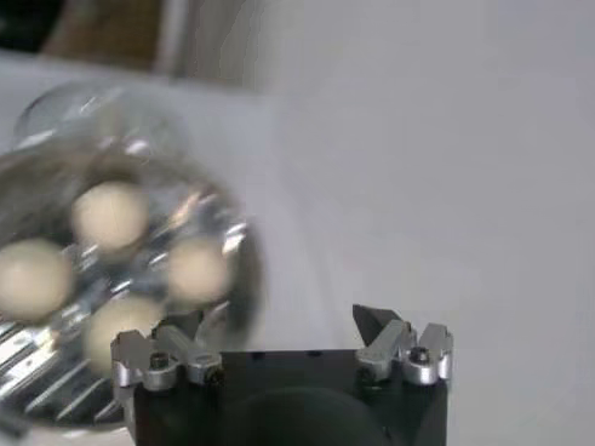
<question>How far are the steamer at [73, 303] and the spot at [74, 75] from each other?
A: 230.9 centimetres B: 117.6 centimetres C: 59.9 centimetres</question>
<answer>C</answer>
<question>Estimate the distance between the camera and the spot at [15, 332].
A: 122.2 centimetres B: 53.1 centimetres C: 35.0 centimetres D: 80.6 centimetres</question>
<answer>C</answer>
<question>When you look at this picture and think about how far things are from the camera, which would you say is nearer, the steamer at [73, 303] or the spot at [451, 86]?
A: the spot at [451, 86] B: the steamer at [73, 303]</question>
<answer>B</answer>
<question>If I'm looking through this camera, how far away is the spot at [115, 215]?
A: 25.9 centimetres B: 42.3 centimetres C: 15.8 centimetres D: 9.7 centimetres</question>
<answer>B</answer>
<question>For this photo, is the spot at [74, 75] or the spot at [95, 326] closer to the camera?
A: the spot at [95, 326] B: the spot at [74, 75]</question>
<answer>A</answer>
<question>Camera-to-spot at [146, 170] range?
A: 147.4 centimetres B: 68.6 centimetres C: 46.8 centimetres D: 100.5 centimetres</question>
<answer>C</answer>
